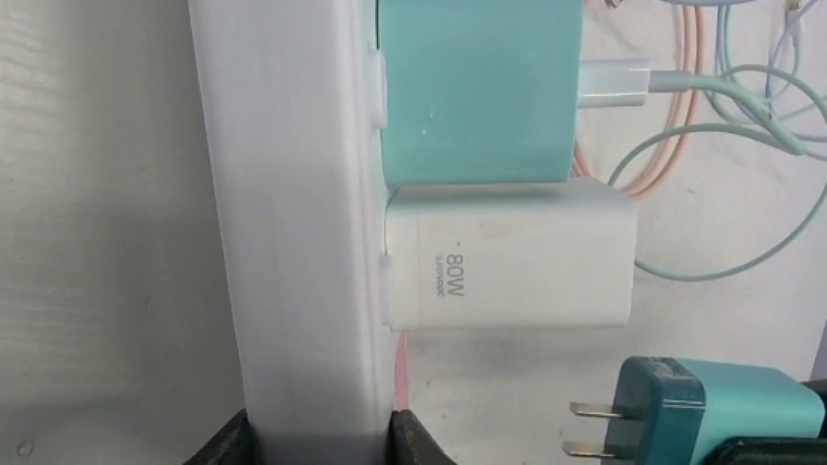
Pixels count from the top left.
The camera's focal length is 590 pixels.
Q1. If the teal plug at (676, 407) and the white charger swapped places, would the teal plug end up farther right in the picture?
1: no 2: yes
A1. 1

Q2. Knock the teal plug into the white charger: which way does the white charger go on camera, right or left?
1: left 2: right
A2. 1

